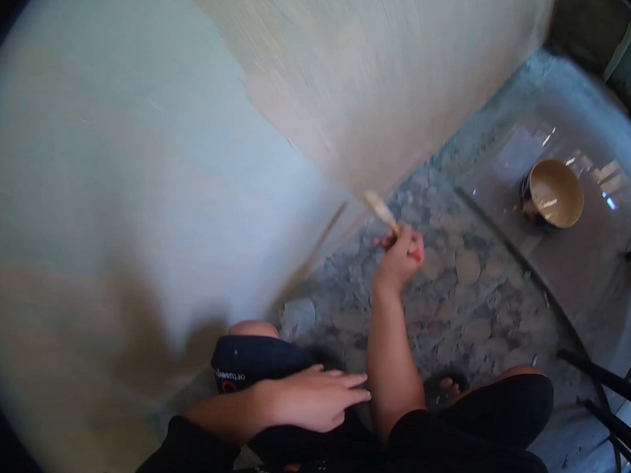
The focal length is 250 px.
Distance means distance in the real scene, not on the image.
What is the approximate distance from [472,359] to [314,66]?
0.72 meters

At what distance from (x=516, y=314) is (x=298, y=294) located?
2.071 ft

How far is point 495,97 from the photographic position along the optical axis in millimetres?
546

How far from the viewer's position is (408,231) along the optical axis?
0.40 metres

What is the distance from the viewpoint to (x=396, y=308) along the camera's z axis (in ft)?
1.24

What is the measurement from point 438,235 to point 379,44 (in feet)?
1.64

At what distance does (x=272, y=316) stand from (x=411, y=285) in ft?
1.34

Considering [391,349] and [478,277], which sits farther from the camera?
[478,277]

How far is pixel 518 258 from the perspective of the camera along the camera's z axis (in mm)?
494

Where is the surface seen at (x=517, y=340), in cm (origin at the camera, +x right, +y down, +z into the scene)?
(53.8, 29.1, 45.9)

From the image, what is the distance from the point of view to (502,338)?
1.587ft

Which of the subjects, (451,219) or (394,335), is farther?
(451,219)

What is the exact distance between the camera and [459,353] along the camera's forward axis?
52.9 cm

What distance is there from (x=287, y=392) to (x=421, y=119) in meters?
0.55

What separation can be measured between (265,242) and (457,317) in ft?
1.70

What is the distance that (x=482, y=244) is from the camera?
21.59 inches

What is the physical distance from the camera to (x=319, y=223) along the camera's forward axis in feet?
1.67

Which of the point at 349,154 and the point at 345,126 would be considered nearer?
the point at 345,126

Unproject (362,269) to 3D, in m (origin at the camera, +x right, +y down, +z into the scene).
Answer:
(0.127, 0.090, 0.665)

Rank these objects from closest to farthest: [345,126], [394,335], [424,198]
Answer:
[345,126], [394,335], [424,198]

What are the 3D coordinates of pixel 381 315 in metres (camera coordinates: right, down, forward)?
(0.105, 0.129, 0.378)

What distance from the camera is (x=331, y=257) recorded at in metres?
0.70

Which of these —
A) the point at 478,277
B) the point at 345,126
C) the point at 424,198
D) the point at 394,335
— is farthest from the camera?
the point at 424,198
